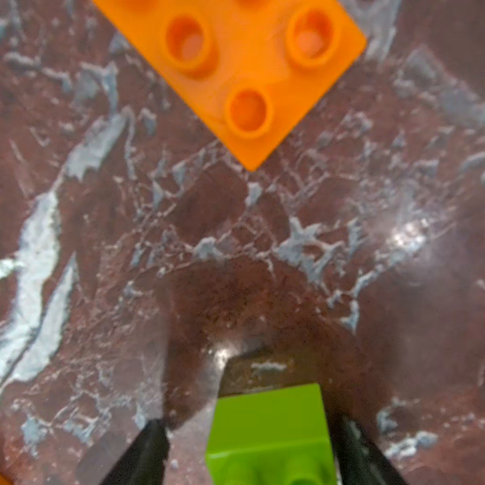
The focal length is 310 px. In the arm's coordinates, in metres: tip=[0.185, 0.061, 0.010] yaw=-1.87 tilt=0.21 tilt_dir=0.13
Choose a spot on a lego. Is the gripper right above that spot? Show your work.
Lego: pixel (249, 45)
Going straight down, the gripper lands at: (252, 434)
Gap right in the image ~ -0.001 m
Gap up in the image ~ 0.094 m
Image right, in the arm's axes = (cos(yaw), sin(yaw)) = (cos(-1.87), sin(-1.87)) = (-0.295, -0.956)
Image up, in the arm's axes = (-sin(yaw), cos(yaw)) = (0.956, -0.295)
Move = gap right * image right + gap up * image up = -0.001 * (-0.295, -0.956) + 0.094 * (0.956, -0.295) = (0.090, -0.027) m
Goal = tip + move = (0.185, 0.061) + (0.090, -0.027) = (0.275, 0.034) m
Distance to move = sqrt(0.090**2 + (-0.027)**2) = 0.094 m
Lined up (within 0.02 m)? 0.094 >= 0.02, so no
